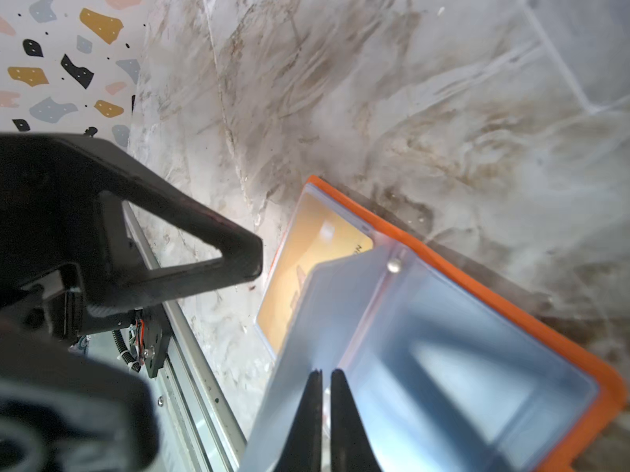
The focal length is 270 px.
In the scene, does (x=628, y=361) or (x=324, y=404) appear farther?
(x=324, y=404)

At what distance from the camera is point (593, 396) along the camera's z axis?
0.072m

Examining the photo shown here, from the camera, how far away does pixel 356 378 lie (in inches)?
4.87

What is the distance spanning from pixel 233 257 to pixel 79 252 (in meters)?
0.059

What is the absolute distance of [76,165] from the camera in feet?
0.306

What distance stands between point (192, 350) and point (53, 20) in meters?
0.529

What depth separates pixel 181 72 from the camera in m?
0.318

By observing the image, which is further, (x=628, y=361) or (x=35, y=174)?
(x=35, y=174)

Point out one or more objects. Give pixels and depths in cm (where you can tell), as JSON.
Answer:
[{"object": "gold credit card", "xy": [314, 245], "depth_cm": 14.3}, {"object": "clear sleeve page", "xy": [334, 310]}]

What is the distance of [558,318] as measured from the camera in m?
0.080

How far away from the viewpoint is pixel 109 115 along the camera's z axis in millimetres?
513

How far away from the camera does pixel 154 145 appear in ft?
1.241

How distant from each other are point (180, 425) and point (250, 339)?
5.93 inches

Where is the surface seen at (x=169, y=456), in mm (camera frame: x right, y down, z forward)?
(-149, 213, 282)

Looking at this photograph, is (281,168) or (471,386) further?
(281,168)

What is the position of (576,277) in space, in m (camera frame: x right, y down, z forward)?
(0.080, 0.012, 0.078)

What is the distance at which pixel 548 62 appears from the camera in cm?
8.4

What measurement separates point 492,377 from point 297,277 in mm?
99
